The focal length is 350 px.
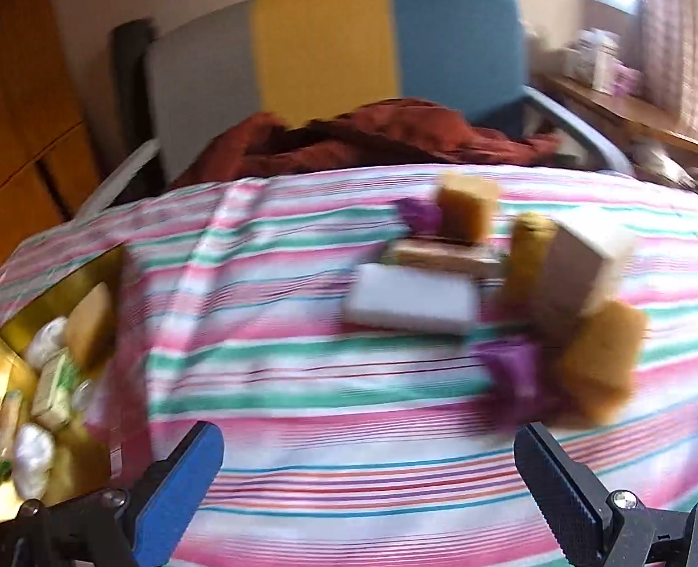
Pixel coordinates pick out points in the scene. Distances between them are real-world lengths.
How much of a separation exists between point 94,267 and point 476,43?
1009mm

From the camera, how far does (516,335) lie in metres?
0.254

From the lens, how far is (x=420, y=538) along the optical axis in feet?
0.510

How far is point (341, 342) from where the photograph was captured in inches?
10.51

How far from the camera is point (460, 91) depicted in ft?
2.760

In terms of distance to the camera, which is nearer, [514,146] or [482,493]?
[482,493]

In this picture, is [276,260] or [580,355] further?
[276,260]

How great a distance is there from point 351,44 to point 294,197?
2.148 ft

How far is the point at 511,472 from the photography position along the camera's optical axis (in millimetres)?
175

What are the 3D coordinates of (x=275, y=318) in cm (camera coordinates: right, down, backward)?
(-6.2, 2.9, -29.1)

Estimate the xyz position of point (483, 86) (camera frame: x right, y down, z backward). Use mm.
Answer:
(364, -568, -827)

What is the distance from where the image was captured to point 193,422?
22.6cm

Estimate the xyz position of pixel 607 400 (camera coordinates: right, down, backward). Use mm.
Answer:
(160, 68, -164)

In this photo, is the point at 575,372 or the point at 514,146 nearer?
the point at 575,372

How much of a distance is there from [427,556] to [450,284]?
204 mm

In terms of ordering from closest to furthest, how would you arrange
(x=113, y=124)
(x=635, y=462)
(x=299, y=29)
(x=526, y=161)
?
1. (x=635, y=462)
2. (x=526, y=161)
3. (x=299, y=29)
4. (x=113, y=124)

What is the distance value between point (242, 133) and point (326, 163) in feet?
0.630

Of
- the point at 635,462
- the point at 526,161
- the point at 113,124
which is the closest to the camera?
the point at 635,462

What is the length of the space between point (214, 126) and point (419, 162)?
723 millimetres

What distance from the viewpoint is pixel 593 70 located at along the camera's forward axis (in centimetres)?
82.1

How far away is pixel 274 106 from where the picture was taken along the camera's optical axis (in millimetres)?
899

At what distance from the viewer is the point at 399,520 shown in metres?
0.166

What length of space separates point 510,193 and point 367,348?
0.948 feet
